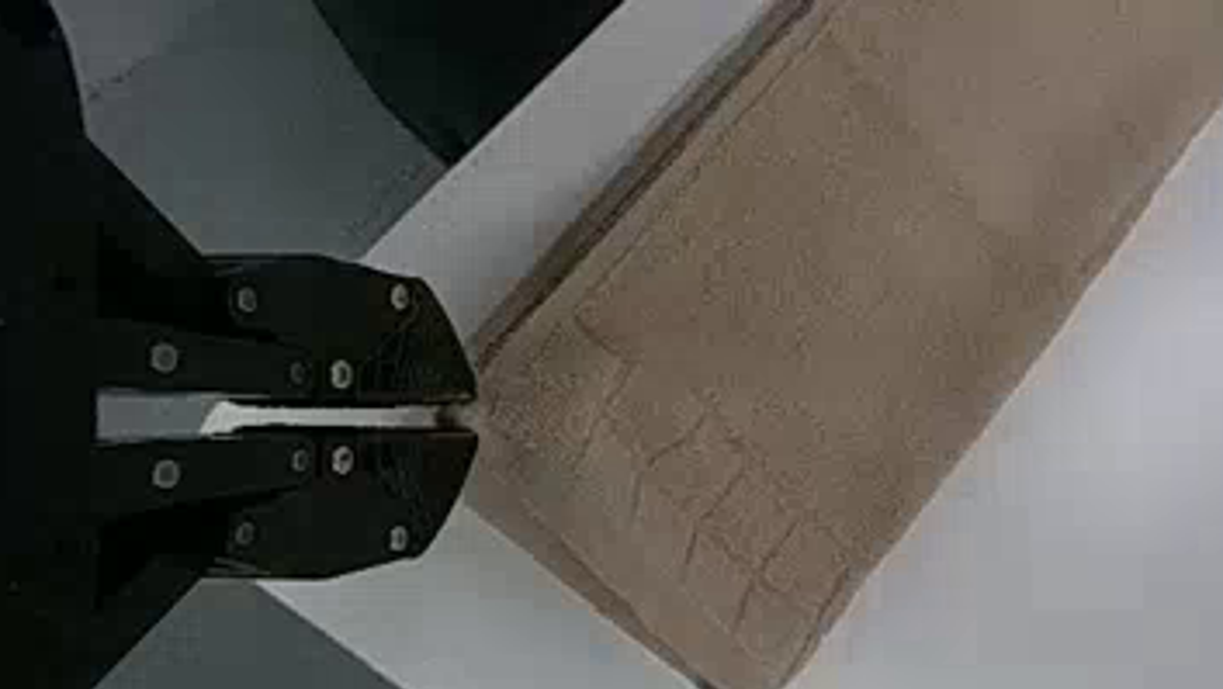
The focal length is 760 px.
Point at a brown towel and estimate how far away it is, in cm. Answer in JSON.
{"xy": [760, 347], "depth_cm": 27.0}
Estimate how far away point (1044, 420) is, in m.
0.324
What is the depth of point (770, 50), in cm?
26.9
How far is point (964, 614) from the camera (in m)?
0.314
